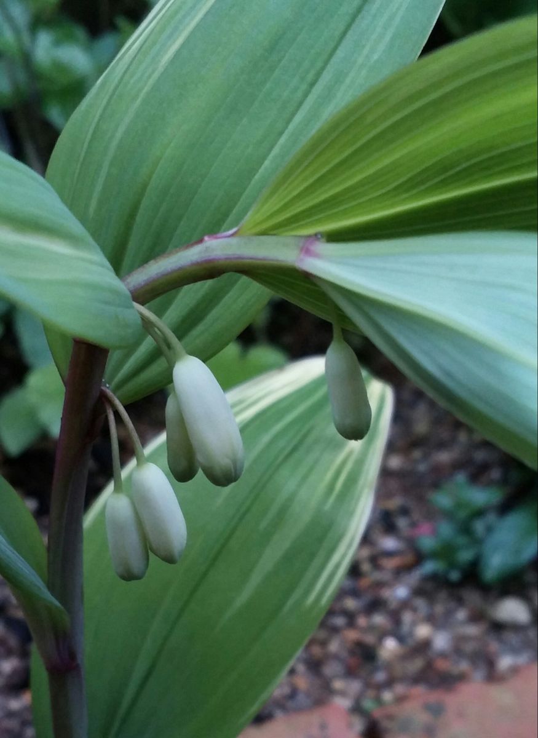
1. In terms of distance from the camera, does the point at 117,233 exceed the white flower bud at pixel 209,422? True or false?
true
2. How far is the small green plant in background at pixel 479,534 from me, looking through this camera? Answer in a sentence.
I'd say 59.1 cm.
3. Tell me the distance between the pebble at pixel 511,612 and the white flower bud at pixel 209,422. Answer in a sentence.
It's about 41.8 cm.
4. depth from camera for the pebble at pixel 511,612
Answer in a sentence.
The pebble at pixel 511,612 sits about 56.7 cm away.
